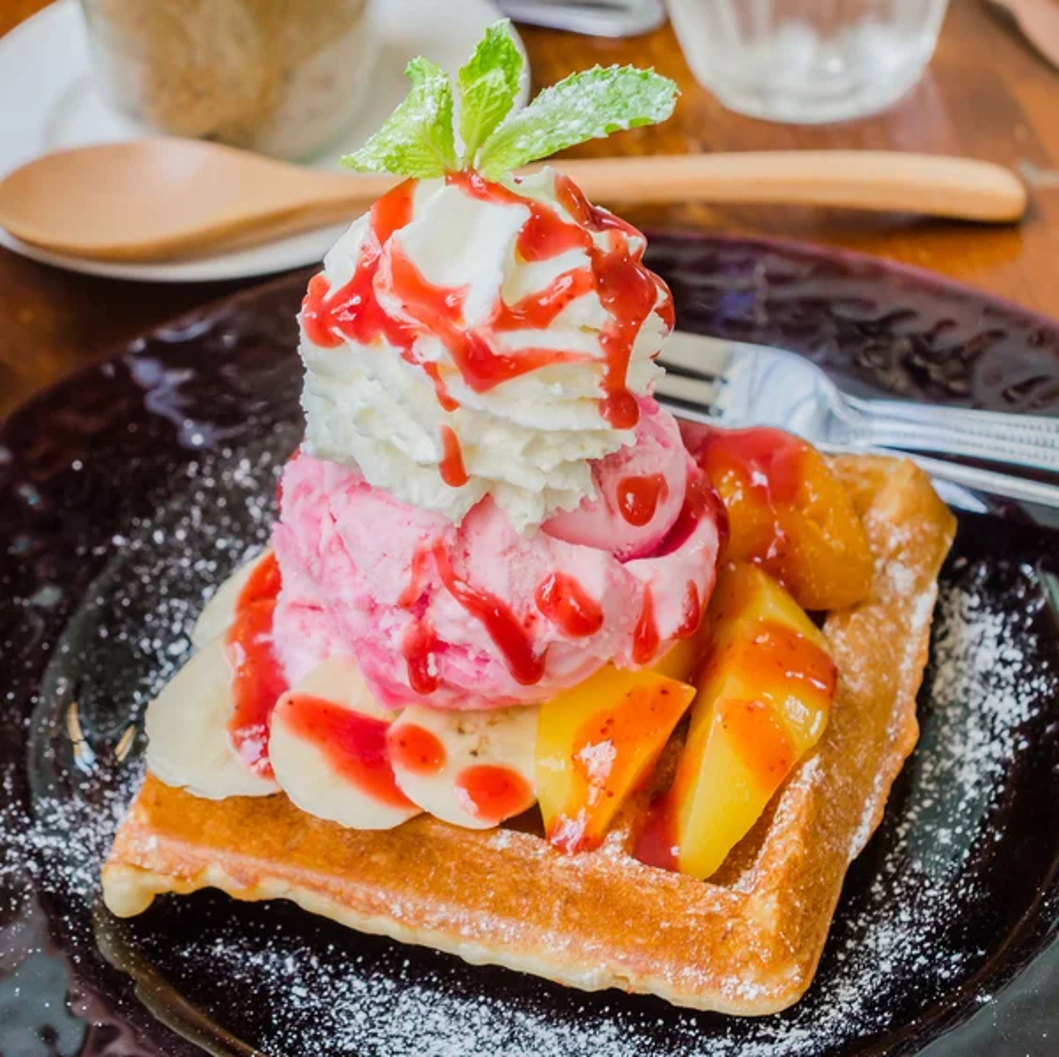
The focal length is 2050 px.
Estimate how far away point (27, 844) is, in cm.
33.4
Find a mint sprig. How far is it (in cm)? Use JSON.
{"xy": [495, 115], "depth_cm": 29.7}
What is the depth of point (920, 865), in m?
0.323
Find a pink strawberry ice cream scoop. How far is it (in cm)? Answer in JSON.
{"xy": [496, 577], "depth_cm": 31.0}
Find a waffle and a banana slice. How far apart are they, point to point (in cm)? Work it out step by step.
Waffle: at (604, 886), depth ≈ 31.0 cm
Banana slice: at (337, 750), depth ≈ 31.9 cm
Difference in the image plane ≈ 4.5 cm
Depth difference = 31.9 - 31.0 = 0.9 cm
Straight-line distance = √(difference in the image plane² + depth difference²) = √(4.5² + 0.9²) = 4.6 cm
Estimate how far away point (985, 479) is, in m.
0.357
